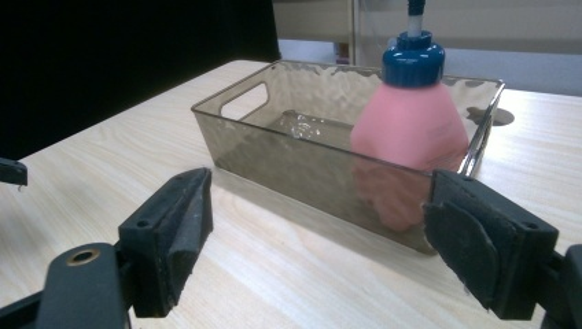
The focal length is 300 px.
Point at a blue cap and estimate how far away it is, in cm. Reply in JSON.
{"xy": [413, 59], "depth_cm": 17.7}
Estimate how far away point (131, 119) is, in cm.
51.4
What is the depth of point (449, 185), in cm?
8.8
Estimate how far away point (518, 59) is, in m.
1.950
